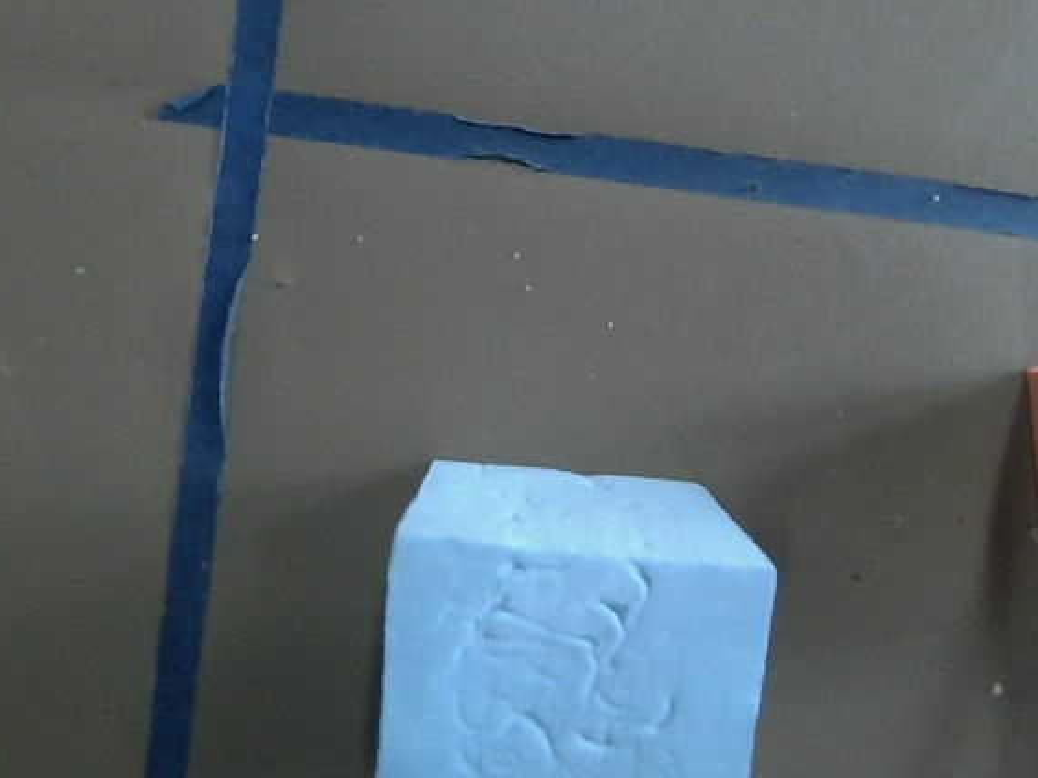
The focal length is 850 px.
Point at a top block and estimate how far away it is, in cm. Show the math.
Position in the image: (580, 620)
Endpoints: (387, 618), (768, 636)
Span in pixels = sqrt((768 - 387)^2 + (636 - 618)^2) = 381 px
True span: about 6.0 cm
Distance = focal length * true span / span in pixels = 850 * 6.0 / 381 = 13.4 cm
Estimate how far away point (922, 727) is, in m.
0.196
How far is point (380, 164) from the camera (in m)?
0.186
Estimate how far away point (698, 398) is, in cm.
19.1
